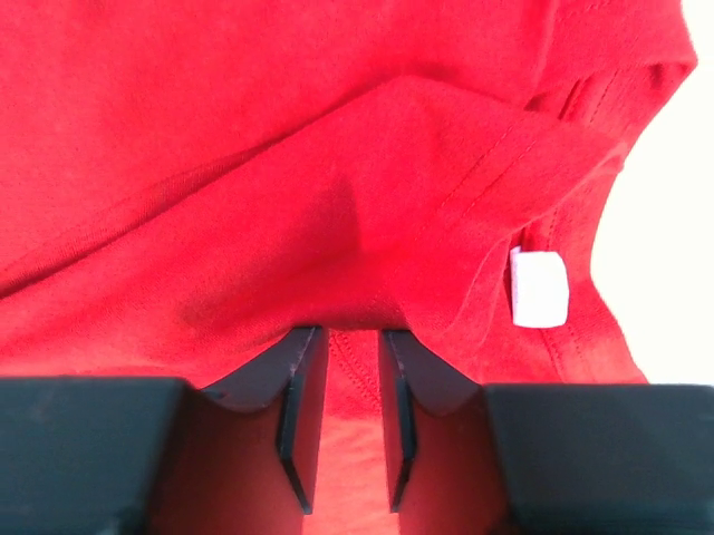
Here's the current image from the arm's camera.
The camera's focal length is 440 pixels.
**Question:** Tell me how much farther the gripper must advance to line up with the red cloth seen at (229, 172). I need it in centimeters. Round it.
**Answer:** 2

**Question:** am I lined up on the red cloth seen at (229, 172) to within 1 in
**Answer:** No.

